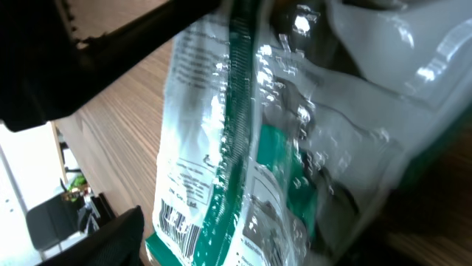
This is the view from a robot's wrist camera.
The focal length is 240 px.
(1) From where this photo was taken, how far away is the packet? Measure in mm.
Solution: 91
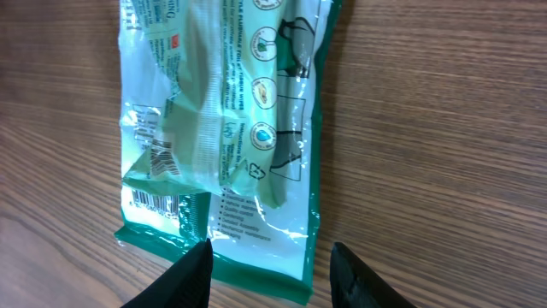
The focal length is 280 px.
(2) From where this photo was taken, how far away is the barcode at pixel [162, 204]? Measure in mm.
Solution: 174
